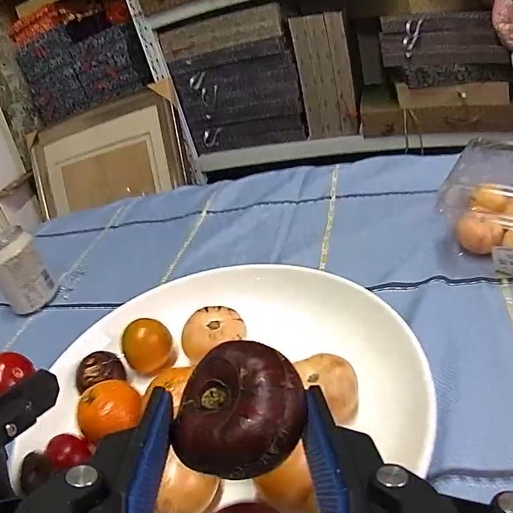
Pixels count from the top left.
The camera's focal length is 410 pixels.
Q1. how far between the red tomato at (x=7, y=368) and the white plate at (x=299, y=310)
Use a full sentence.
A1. The 3D distance between the red tomato at (x=7, y=368) and the white plate at (x=299, y=310) comes to 19.7 cm.

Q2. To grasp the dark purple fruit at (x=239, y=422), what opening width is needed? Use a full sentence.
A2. A grasp on the dark purple fruit at (x=239, y=422) requires a jaw opening of about 3.6 cm.

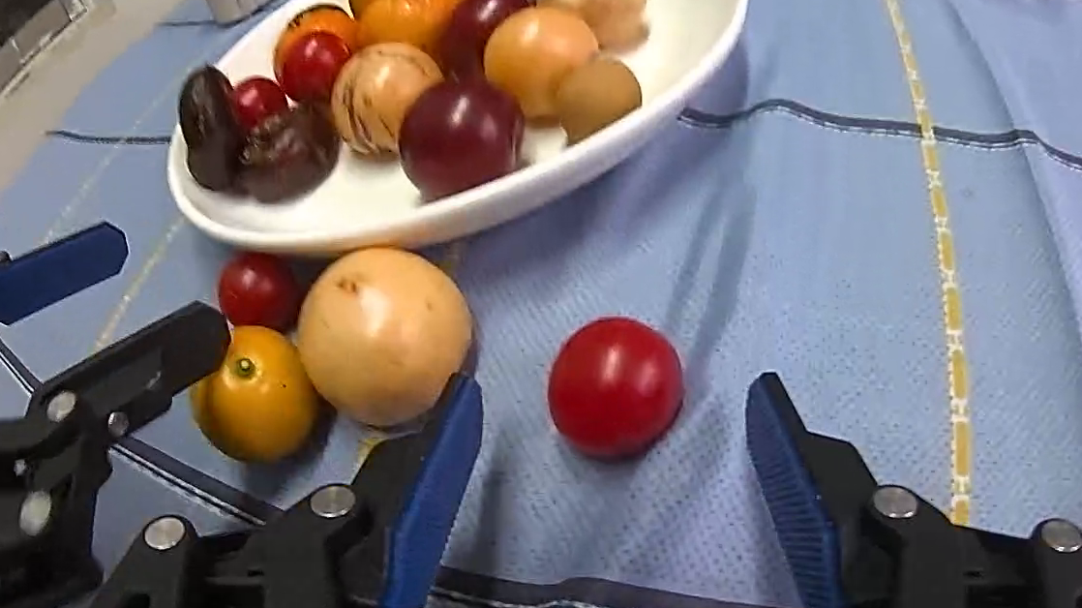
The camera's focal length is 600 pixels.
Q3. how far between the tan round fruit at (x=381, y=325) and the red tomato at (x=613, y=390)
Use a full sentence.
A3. The 3D distance between the tan round fruit at (x=381, y=325) and the red tomato at (x=613, y=390) comes to 5.6 cm.

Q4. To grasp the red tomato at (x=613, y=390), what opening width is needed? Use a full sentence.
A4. A grasp on the red tomato at (x=613, y=390) requires a jaw opening of about 3.1 cm.

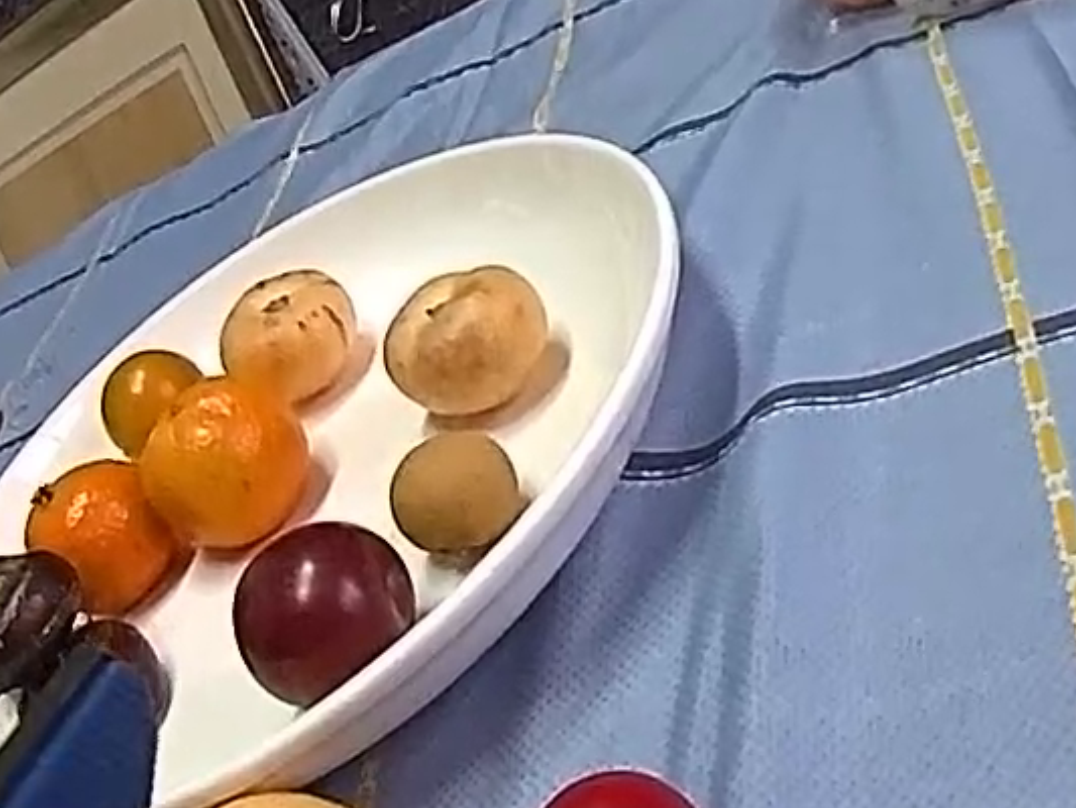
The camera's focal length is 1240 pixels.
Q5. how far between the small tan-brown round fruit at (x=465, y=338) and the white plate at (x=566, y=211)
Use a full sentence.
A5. The 3D distance between the small tan-brown round fruit at (x=465, y=338) and the white plate at (x=566, y=211) comes to 6.9 cm.

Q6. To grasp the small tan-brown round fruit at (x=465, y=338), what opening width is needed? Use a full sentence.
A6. A grasp on the small tan-brown round fruit at (x=465, y=338) requires a jaw opening of about 4.2 cm.

